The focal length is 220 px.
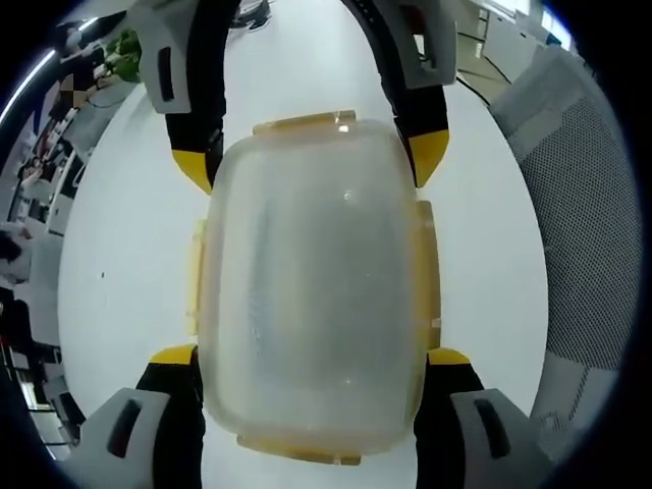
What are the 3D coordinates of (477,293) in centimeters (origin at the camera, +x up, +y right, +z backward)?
(-3.6, 12.1, -13.2)

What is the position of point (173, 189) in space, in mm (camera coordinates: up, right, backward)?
(71, -183, -217)

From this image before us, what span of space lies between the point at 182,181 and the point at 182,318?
0.159m

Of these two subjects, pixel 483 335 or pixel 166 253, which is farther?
pixel 166 253

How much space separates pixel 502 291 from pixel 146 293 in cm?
36.2

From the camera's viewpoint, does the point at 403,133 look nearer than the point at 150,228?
Yes

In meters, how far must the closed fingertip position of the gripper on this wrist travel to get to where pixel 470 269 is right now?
0.124

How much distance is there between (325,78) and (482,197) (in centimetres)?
23.3

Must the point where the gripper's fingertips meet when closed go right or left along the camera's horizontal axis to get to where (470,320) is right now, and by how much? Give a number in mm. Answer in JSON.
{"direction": "right", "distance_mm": 116}

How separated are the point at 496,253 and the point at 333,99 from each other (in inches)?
8.99

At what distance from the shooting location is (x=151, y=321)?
0.180 meters

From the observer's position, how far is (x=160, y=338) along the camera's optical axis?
17.3 centimetres

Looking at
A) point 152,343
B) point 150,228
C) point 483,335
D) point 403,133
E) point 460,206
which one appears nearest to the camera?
point 403,133

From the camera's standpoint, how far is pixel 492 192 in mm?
148

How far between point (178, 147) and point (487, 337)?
9.50 inches

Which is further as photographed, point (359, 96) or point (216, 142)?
point (359, 96)

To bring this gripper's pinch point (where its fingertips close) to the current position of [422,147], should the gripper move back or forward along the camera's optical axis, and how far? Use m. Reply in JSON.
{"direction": "back", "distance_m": 0.040}

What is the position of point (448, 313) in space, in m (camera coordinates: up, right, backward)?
(-0.049, 0.094, -0.134)

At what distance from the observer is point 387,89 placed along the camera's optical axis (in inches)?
2.68

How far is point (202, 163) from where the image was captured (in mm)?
95

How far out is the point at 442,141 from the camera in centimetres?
7.9

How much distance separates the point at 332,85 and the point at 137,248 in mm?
329

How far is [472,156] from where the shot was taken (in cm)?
15.9

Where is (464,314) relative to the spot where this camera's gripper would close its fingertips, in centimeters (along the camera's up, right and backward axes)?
(0.0, 11.0, -0.7)

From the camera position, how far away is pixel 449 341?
12.8 cm

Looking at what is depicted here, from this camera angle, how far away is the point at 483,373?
0.373 feet

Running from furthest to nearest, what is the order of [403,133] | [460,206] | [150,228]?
[150,228] > [460,206] > [403,133]
